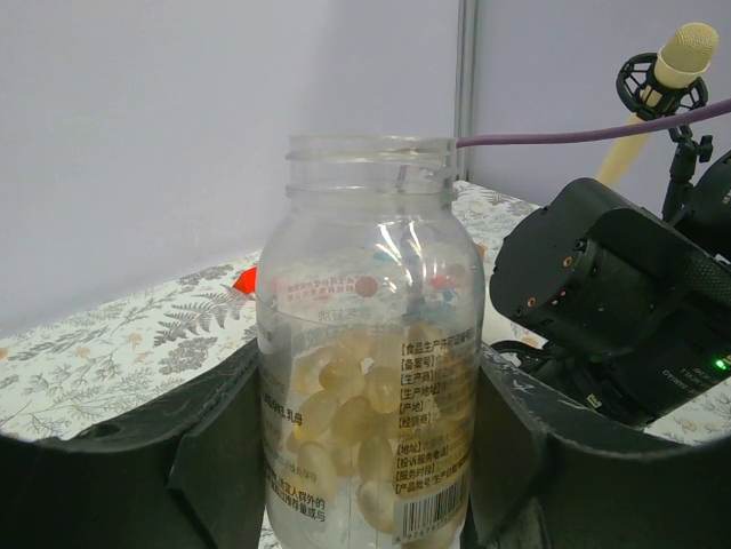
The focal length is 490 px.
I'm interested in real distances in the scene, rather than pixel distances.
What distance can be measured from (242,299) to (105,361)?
0.18m

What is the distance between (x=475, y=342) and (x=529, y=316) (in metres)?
0.10

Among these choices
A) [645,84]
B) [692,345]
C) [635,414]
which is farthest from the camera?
[645,84]

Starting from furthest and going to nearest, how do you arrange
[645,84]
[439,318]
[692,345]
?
[645,84] > [692,345] > [439,318]

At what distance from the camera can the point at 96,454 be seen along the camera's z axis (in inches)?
1.93

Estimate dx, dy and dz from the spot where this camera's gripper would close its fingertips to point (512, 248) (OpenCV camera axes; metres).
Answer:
(0.067, -0.032, 0.076)

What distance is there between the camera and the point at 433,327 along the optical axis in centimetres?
9.2

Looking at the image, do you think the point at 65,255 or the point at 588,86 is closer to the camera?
the point at 65,255

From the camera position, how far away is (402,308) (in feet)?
0.30

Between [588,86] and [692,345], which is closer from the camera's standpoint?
[692,345]

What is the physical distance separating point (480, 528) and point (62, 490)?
93 millimetres

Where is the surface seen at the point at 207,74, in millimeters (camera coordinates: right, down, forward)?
(-211, -266, 660)

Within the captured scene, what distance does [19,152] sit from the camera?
564mm

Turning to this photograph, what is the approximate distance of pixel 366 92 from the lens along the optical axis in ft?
2.71

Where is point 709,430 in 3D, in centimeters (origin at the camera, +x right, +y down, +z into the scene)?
(31.0, 14.0, 42.9)

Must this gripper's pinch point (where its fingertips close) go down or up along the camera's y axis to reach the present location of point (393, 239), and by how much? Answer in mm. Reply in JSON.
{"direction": "up", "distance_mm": 27}

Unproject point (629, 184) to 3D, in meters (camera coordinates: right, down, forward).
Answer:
(0.422, -0.143, 0.771)

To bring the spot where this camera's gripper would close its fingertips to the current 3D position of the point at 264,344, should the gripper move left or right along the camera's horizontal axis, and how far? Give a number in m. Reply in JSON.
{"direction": "left", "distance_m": 0.022}

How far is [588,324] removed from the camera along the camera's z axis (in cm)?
19.8

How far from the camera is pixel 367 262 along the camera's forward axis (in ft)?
0.30

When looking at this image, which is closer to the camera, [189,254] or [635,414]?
[635,414]

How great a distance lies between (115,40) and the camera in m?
0.58

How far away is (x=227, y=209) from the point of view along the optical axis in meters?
0.75

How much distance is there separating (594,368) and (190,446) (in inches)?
8.68

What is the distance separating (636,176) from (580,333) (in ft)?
2.21

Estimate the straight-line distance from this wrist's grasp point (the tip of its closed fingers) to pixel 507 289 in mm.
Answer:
92

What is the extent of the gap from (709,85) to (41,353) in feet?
3.00
